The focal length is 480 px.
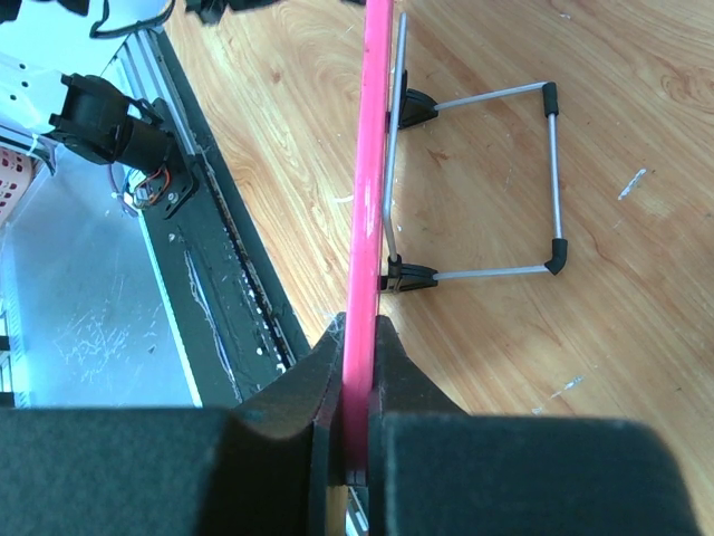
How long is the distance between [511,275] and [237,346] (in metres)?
0.300

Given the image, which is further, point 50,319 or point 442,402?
point 50,319

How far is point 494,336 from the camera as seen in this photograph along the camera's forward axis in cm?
35.2

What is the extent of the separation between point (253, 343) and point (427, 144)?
0.864ft

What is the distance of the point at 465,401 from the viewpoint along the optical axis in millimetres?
356

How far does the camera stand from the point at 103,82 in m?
0.585

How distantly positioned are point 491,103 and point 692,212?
176 millimetres

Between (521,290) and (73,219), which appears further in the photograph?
(73,219)

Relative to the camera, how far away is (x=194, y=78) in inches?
26.87

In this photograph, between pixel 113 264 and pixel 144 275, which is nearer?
pixel 144 275

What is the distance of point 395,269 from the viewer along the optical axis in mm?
388

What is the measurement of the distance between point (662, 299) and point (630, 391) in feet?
0.201

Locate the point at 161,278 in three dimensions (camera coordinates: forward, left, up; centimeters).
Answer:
(62.2, 24.7, -1.3)

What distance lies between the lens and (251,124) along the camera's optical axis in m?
0.586

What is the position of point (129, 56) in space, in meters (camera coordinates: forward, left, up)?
(0.820, 0.380, 0.355)

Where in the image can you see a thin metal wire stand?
(551, 179)

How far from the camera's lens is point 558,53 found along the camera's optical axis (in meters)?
0.366

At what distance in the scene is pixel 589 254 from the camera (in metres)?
0.324
